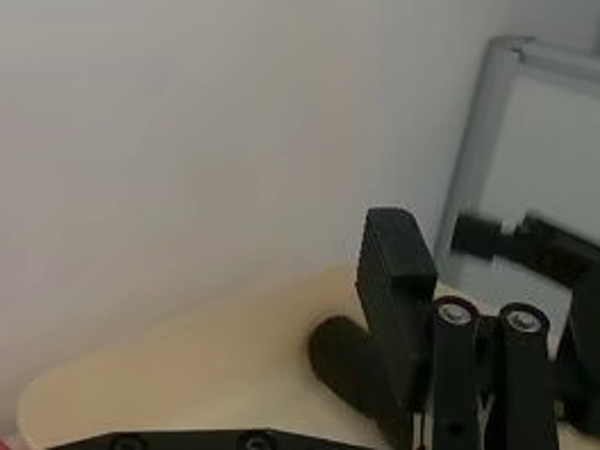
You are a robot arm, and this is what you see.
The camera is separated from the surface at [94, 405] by 521 mm.
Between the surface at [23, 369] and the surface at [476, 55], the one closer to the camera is the surface at [23, 369].
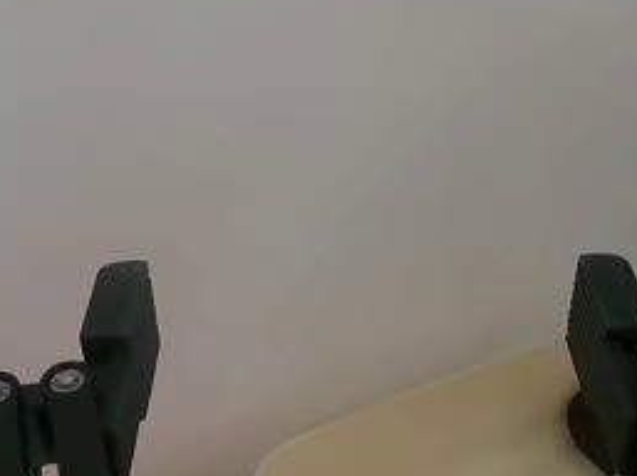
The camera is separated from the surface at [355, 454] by 560 mm.
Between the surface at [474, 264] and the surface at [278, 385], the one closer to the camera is the surface at [278, 385].
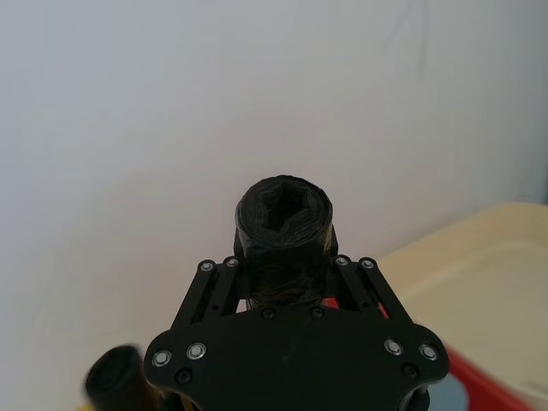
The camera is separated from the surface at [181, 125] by 350 mm.
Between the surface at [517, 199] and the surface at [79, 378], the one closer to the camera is the surface at [79, 378].
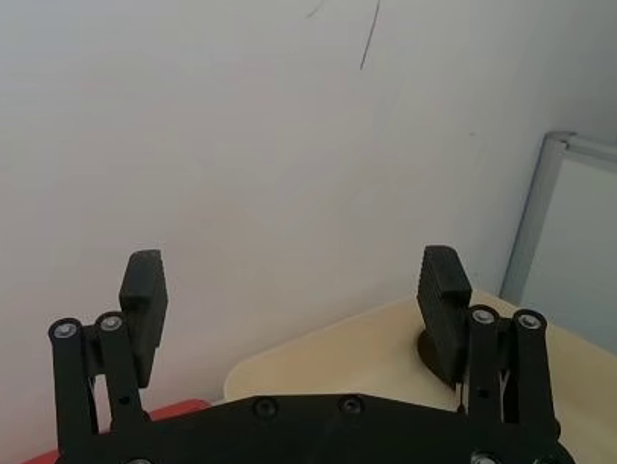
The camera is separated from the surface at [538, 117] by 802 mm.
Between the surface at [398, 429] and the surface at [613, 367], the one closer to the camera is the surface at [398, 429].
